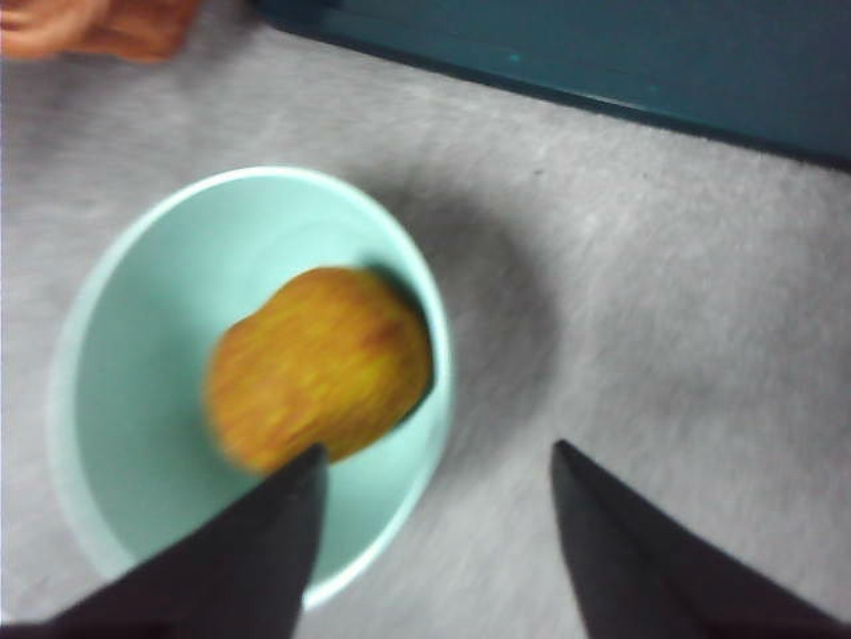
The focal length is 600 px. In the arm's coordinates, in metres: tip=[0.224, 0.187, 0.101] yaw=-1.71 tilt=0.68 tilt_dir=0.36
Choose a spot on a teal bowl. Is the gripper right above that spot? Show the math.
Teal bowl: pixel (140, 471)
Spot straight below the gripper: (522, 458)
Error right in the picture: about -0.107 m
Error up in the picture: about -0.006 m
Picture right, in the arm's axes = (cos(yaw), sin(yaw)) = (cos(-1.71), sin(-1.71)) = (-0.139, -0.990)
Picture up, in the arm's axes = (-sin(yaw), cos(yaw)) = (0.990, -0.139)
Move = error right * picture right + error up * picture up = -0.107 * (-0.139, -0.990) + (-0.006) * (0.990, -0.139) = (0.009, 0.107) m
Target = tip + move = (0.224, 0.187) + (0.009, 0.107) = (0.233, 0.294) m
Length of the move = sqrt(0.009^2 + 0.107^2) = 0.107 m
Lined up (within 0.02 m)? 0.107 >= 0.02, so no
